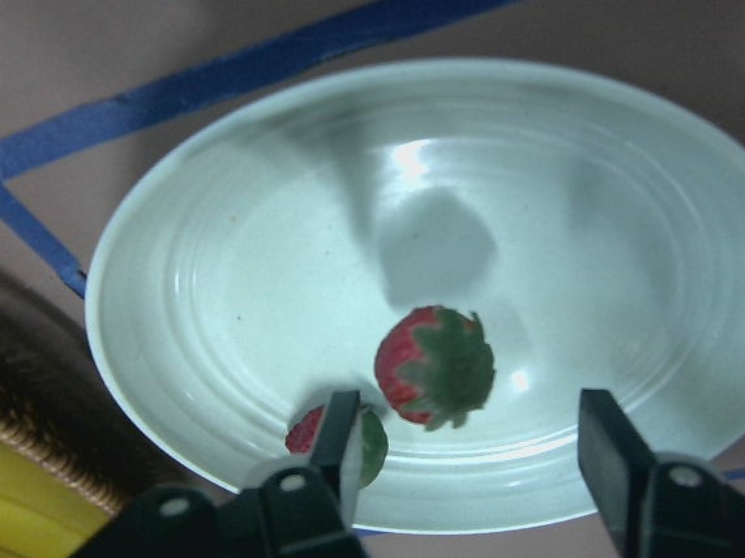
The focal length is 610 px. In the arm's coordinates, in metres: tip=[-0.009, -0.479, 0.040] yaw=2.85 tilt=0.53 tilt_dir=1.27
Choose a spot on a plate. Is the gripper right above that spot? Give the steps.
Plate: at (628, 254)
Spot straight below the gripper: (471, 403)
Offset right in the image ≈ 0.044 m
Offset up in the image ≈ 0.024 m
Image right, in the arm's axes = (cos(yaw), sin(yaw)) = (cos(2.85), sin(2.85)) = (-0.958, 0.287)
Image up, in the arm's axes = (-sin(yaw), cos(yaw)) = (-0.287, -0.958)
Move = offset right · image right + offset up · image up = 0.044 · (-0.958, 0.287) + 0.024 · (-0.287, -0.958) = (-0.049, -0.010) m
Target = tip + move = (-0.009, -0.479) + (-0.049, -0.010) = (-0.058, -0.489) m
Length of the move = √((-0.049)² + (-0.010)²) = 0.050 m
Lined up (within 0.02 m)? 0.050 ≥ 0.02, so no
